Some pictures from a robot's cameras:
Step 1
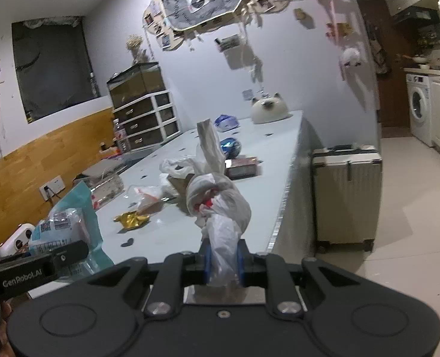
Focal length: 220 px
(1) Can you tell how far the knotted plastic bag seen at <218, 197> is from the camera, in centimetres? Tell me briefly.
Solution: Maybe 16 cm.
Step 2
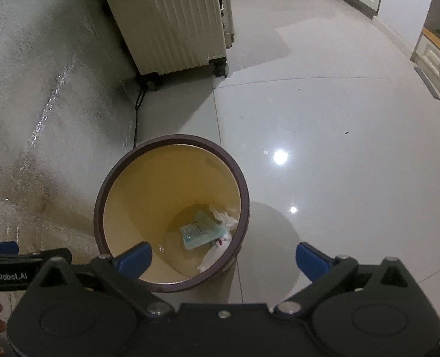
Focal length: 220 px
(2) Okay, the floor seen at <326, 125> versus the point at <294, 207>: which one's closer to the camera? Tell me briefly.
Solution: I'd say the point at <294, 207>.
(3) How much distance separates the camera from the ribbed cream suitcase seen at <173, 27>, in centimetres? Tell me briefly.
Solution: Somewhere near 60 cm.
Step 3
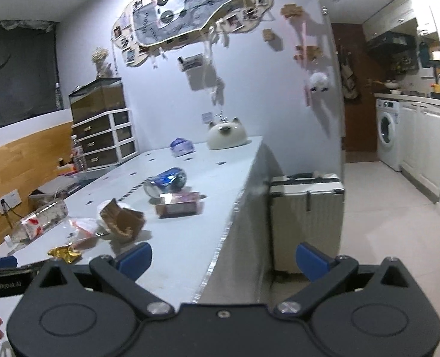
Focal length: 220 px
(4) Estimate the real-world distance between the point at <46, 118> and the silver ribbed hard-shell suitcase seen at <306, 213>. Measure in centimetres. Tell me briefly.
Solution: Somewhere around 167 cm.
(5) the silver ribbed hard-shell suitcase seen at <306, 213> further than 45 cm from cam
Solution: Yes
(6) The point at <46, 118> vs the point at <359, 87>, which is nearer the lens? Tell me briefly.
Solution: The point at <46, 118> is closer.
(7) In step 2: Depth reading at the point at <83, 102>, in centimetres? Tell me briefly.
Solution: 43 cm.
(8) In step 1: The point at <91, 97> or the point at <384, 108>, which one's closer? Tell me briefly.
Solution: The nearer one is the point at <91, 97>.
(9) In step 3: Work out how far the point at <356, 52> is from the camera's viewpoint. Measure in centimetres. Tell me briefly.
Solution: Depth: 231 cm.
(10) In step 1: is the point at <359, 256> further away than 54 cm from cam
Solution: Yes
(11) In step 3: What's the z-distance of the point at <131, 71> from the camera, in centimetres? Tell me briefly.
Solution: Close to 113 cm.
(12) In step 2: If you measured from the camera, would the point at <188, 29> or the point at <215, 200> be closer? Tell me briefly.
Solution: Going with the point at <215, 200>.
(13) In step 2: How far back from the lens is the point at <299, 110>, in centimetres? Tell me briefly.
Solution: Close to 69 cm.
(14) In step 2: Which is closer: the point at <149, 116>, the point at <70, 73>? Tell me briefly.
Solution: The closer one is the point at <70, 73>.
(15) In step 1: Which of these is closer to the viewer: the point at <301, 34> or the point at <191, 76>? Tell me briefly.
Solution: Should be the point at <301, 34>.
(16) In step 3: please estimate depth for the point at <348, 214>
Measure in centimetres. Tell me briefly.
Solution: Roughly 154 cm from the viewpoint.
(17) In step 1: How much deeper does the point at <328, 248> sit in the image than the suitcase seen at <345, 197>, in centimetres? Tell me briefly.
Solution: Just about 18 cm.
